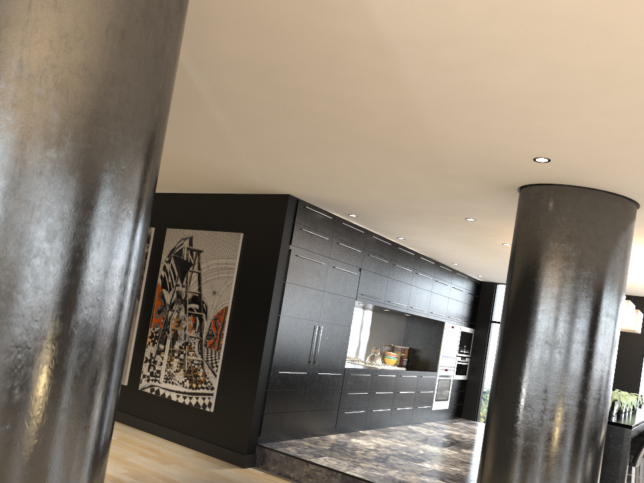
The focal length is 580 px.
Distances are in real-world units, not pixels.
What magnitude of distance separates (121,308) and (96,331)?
84 mm

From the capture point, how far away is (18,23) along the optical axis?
3.36 feet

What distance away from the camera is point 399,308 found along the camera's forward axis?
26.2 ft

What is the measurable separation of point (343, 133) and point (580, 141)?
1399 mm

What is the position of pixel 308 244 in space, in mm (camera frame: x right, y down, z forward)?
(-140, 38, 6166)

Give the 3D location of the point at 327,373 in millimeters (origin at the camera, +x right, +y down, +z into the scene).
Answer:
(68, 1510, 6566)

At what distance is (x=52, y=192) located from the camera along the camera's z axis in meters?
1.03

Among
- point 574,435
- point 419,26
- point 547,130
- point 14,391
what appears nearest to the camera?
point 14,391

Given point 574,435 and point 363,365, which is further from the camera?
point 363,365

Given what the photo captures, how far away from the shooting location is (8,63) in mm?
1012

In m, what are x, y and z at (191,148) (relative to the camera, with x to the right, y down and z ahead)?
(-1.05, -0.74, 4.80)

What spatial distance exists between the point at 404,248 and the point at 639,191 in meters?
4.17

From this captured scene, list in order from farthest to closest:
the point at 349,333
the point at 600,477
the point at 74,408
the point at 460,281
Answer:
the point at 460,281 → the point at 349,333 → the point at 600,477 → the point at 74,408

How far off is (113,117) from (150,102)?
11cm

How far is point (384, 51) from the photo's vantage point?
2637 mm

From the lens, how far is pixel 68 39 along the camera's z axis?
41.7 inches

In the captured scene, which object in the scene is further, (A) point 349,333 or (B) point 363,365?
(B) point 363,365

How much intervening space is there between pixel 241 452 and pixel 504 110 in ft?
13.5

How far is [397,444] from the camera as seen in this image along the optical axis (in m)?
6.83

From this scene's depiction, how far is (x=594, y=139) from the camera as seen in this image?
10.6 ft

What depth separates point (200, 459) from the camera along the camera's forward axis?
557 cm

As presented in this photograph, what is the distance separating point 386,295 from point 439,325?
214cm
